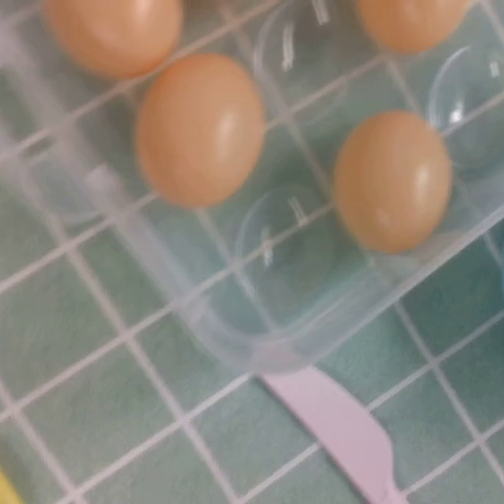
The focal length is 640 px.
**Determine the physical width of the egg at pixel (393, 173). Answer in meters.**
0.043 m

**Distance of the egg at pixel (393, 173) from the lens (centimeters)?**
22.1 cm

